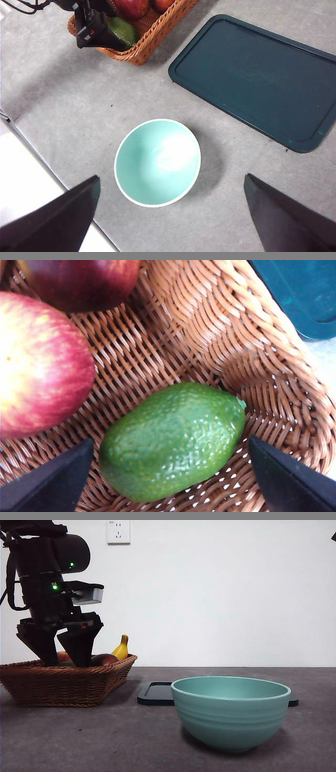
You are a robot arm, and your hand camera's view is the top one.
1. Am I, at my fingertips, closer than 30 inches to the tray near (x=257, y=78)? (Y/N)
Y
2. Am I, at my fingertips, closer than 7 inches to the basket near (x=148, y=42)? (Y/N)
N
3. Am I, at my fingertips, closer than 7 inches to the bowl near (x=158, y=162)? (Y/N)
N
